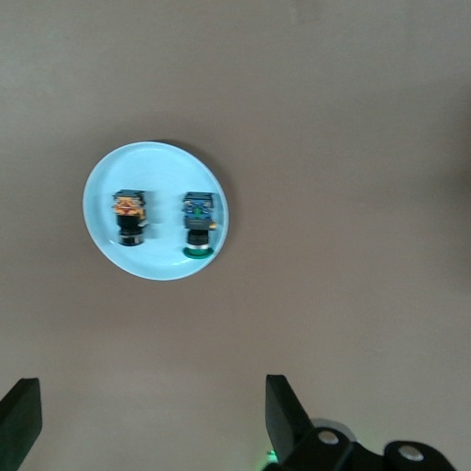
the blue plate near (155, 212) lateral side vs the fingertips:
left
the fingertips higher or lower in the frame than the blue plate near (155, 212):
lower
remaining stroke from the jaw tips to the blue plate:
33.4 centimeters
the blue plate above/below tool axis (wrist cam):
up 6.8 centimeters
